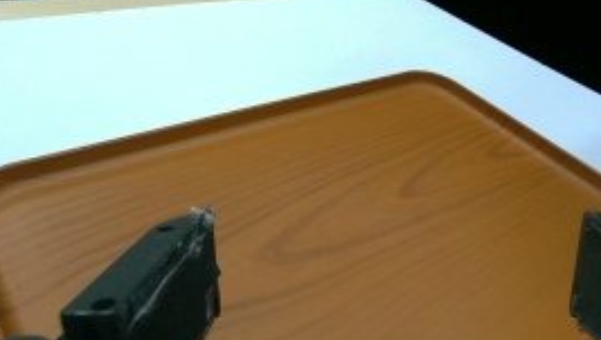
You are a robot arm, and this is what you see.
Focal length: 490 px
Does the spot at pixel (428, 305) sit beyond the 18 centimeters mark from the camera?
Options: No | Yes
Yes
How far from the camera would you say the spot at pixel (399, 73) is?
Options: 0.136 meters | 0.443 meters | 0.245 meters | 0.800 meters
0.443 meters
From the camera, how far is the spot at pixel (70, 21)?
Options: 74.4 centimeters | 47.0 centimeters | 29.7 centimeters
47.0 centimeters
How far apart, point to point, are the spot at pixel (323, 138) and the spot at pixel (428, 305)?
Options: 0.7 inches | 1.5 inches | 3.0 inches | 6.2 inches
6.2 inches
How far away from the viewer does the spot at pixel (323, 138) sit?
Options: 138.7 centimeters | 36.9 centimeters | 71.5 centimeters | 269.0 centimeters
36.9 centimeters
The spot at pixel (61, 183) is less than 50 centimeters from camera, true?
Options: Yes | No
Yes
